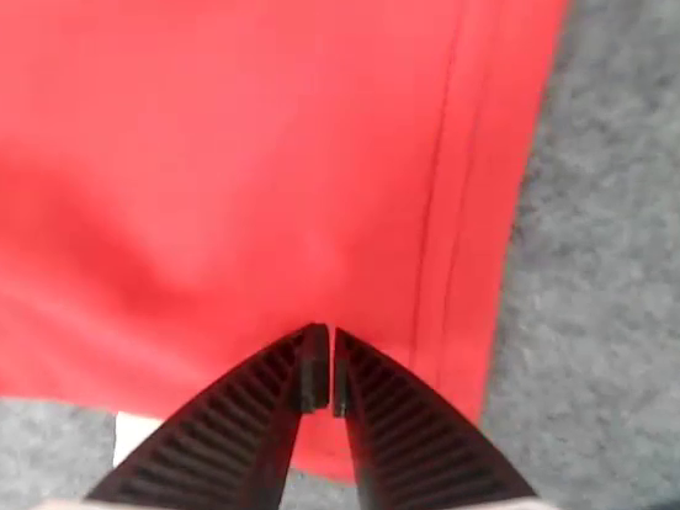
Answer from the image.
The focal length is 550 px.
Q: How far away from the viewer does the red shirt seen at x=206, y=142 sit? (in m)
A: 0.119 m
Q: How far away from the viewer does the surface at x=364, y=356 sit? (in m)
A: 0.120 m
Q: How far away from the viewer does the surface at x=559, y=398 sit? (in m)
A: 0.145 m
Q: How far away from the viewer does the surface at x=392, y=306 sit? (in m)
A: 0.131 m
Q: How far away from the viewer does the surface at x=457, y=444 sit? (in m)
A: 0.092 m
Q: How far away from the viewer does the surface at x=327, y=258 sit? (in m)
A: 0.126 m
